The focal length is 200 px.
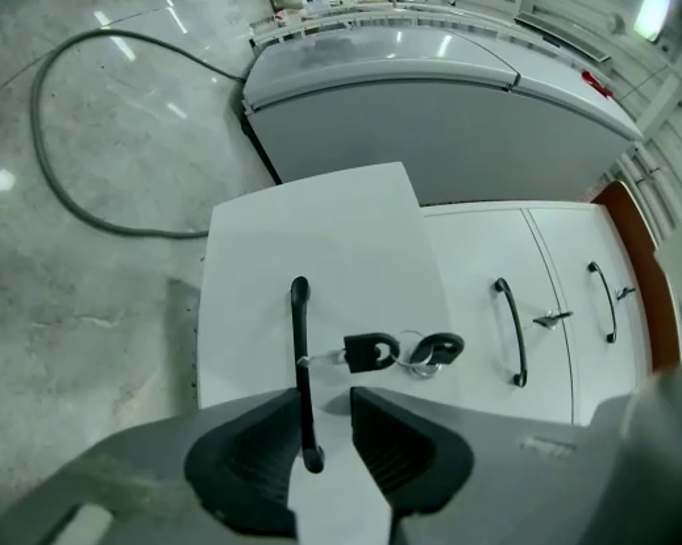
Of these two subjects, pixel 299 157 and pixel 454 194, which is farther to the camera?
pixel 454 194

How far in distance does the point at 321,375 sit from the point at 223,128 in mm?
471

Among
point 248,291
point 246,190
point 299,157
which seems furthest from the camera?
point 299,157

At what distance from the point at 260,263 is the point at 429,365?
13.2 cm

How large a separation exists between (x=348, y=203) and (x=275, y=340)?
0.109 m

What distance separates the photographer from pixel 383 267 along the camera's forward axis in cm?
12.9

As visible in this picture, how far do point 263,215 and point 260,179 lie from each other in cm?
41.7

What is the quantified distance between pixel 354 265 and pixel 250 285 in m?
0.075

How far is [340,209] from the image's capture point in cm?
14.1

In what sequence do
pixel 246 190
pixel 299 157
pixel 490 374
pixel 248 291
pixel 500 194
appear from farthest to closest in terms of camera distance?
pixel 500 194
pixel 299 157
pixel 246 190
pixel 490 374
pixel 248 291

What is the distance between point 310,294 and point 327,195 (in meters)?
0.075

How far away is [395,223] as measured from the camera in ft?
0.443

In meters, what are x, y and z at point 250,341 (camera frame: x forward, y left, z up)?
(0.124, 0.062, -0.047)

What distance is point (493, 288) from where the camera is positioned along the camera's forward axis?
0.188 meters

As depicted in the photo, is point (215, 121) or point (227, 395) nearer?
point (227, 395)

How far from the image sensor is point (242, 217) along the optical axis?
0.148m

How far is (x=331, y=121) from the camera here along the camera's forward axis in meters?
0.421

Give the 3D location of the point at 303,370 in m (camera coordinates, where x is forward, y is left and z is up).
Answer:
(0.113, 0.023, -0.061)

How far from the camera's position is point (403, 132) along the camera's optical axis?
464mm

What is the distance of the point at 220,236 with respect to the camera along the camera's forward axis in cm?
14.6

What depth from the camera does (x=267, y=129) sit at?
41.0 centimetres

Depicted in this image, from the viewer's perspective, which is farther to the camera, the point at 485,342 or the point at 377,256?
the point at 485,342

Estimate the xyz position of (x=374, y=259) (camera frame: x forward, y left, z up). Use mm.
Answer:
(130, -22, 8)
